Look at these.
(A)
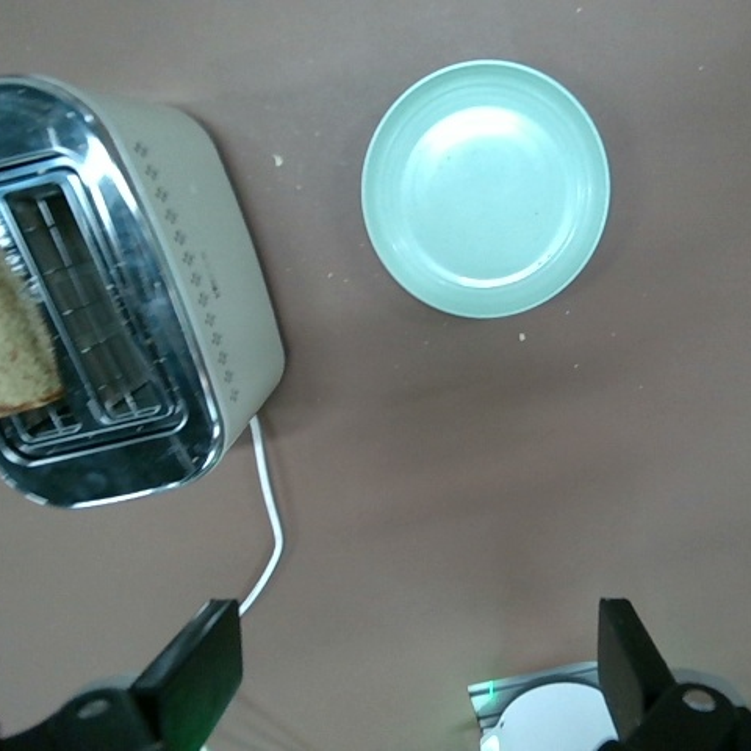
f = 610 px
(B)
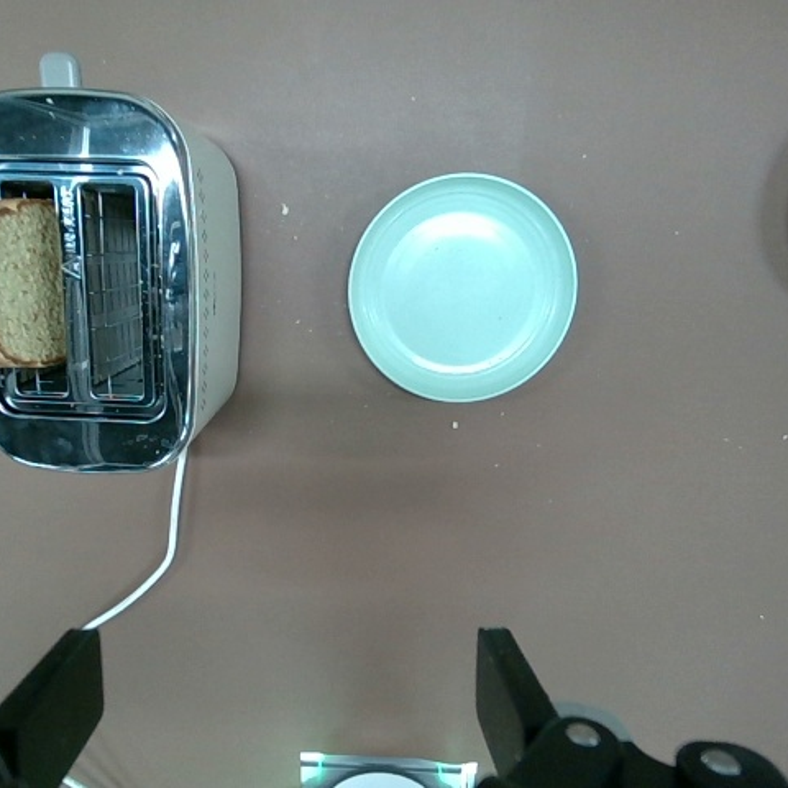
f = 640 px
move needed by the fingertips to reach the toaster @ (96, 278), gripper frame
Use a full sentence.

The TCP reaches the toaster @ (96, 278) after a tool-frame translation of 14.7 centimeters left, 12.1 centimeters up and 26.8 centimeters forward.

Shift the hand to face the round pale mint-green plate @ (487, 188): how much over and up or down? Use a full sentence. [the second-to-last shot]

To face the round pale mint-green plate @ (487, 188) head-on, the hand should translate 3.2 centimeters right and 19.2 centimeters up.

